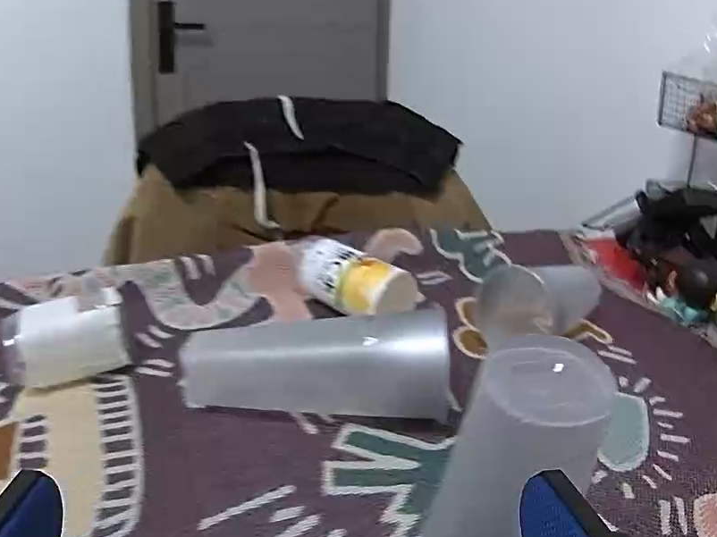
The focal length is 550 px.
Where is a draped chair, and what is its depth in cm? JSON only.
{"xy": [299, 174], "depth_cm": 82.0}
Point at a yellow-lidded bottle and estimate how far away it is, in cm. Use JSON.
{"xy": [353, 278], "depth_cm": 50.7}
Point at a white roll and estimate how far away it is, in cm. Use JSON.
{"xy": [68, 334], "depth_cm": 42.0}
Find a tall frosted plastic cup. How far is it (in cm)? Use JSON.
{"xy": [507, 488], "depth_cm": 19.5}
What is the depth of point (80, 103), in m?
1.57
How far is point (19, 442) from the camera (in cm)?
37.3
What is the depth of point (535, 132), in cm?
123.6
